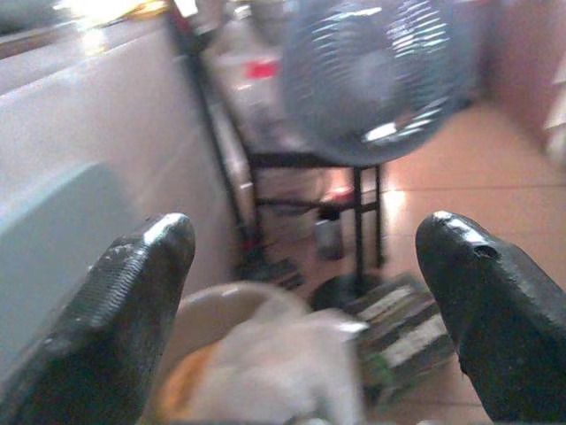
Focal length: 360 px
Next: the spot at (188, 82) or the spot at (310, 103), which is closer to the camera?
The spot at (310, 103)
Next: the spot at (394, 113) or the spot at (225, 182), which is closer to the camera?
The spot at (394, 113)
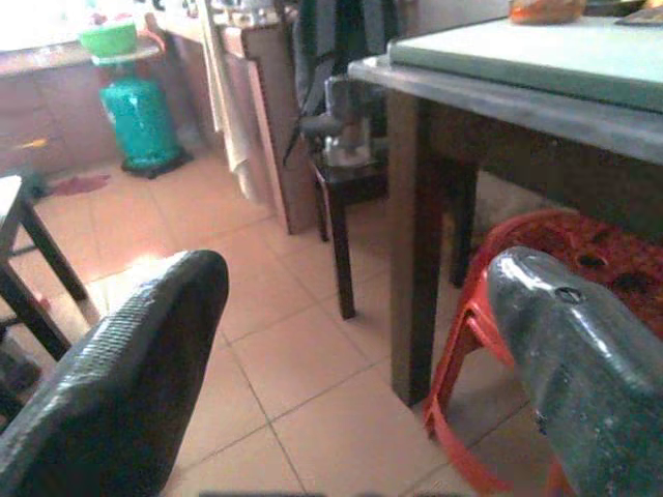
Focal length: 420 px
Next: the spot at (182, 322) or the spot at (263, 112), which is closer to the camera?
The spot at (182, 322)
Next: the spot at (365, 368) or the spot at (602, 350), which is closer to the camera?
The spot at (602, 350)
